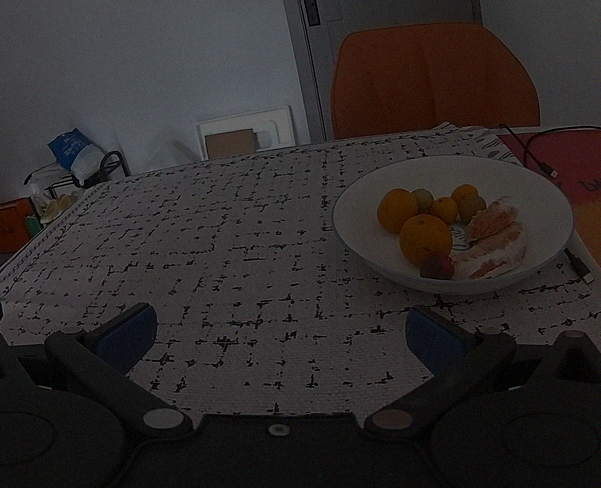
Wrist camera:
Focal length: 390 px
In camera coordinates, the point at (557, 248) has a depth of 22.5 centimeters.
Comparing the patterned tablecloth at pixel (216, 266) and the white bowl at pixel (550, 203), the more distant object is the patterned tablecloth.
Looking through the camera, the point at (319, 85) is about 162.8 centimeters away.
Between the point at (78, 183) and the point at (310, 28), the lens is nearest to the point at (310, 28).
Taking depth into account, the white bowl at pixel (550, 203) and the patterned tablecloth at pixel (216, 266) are 30.2 centimeters apart.
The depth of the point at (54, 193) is 194.4 centimeters.
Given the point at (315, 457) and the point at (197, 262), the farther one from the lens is the point at (197, 262).
